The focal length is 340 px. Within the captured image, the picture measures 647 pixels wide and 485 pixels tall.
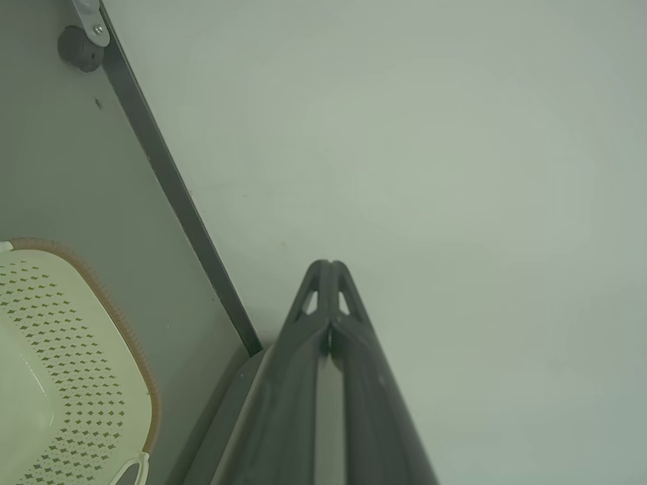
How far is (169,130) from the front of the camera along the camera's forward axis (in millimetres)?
621

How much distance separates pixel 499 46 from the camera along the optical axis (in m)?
0.47

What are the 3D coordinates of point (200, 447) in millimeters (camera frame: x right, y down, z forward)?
(-257, 429, 667)

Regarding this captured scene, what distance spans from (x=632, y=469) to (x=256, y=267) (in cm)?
117.1

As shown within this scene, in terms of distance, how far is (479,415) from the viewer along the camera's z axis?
33.53 inches

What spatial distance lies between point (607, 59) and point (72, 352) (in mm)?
810

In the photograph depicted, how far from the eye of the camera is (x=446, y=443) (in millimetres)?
938

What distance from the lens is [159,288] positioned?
64.1cm

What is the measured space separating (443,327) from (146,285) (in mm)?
618

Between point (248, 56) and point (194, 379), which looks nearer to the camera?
point (248, 56)

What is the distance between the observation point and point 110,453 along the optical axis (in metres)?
0.38

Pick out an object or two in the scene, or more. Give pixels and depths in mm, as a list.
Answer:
- laundry basket (53, 328): 394 mm

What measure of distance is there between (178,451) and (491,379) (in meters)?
0.71

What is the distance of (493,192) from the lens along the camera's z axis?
0.57 m

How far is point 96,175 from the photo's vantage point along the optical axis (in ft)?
1.78

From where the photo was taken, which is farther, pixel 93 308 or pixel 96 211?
pixel 96 211

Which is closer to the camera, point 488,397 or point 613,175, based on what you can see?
point 613,175

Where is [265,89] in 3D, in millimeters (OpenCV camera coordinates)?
(-95, -251, 558)
